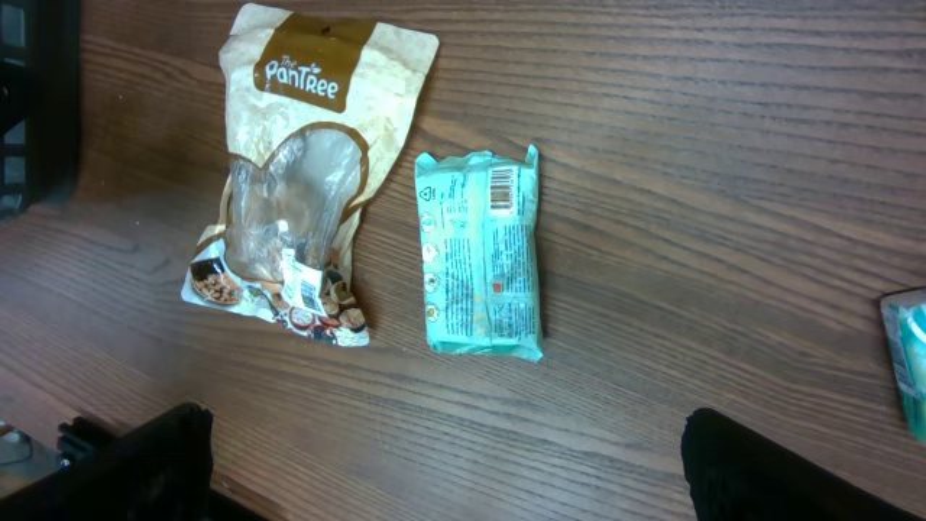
Not the length, the width: how wide is the green wipes packet at (478,188)? Measure in millimetres. Return JSON. -> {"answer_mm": 70}
Can you tell how far the green wipes packet at (478,188) is from the camera? Measure in millimetres. Return JSON. -> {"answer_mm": 277}
Figure out the length of the green wipes packet at (478,188). Measure in millimetres. Return JSON. -> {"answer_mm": 125}
